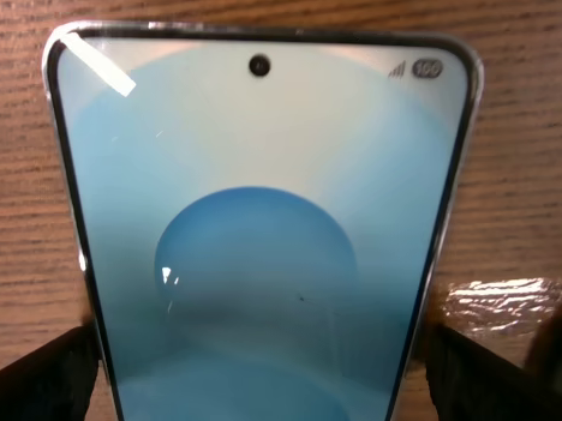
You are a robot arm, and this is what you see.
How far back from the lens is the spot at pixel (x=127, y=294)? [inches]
about 3.4 in
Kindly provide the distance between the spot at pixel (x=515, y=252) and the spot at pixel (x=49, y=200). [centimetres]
about 10.4 cm
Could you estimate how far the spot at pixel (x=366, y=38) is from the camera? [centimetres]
about 6.9 cm
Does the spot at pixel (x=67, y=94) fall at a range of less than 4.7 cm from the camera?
no
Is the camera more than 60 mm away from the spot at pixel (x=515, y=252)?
yes
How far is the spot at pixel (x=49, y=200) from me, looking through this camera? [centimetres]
about 8.1 cm
